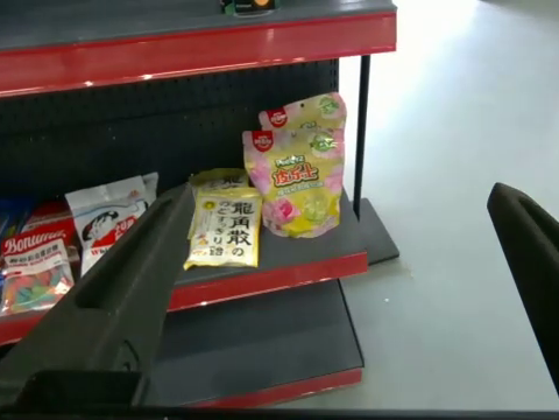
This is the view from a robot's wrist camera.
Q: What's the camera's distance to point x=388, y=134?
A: 173.5 cm
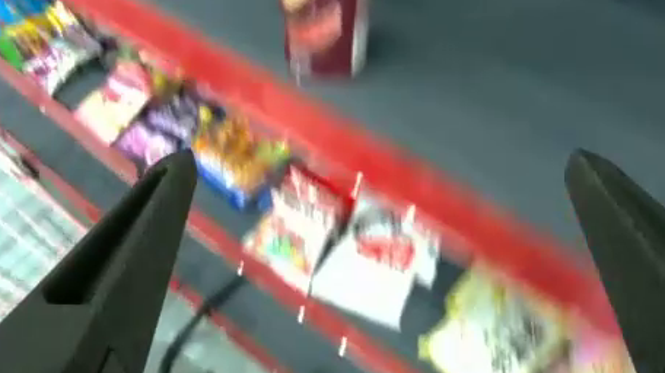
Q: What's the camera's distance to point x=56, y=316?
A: 7.5 cm
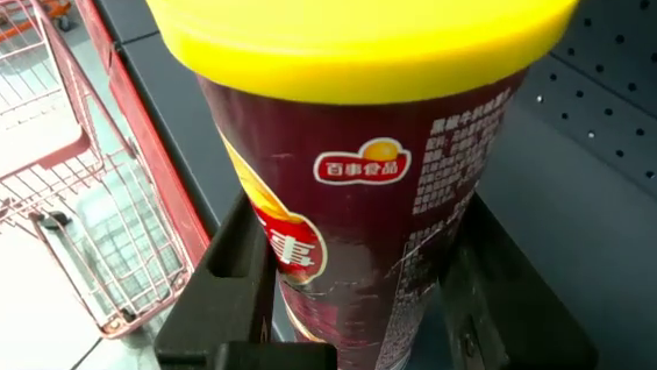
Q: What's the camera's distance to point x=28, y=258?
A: 125.9 cm
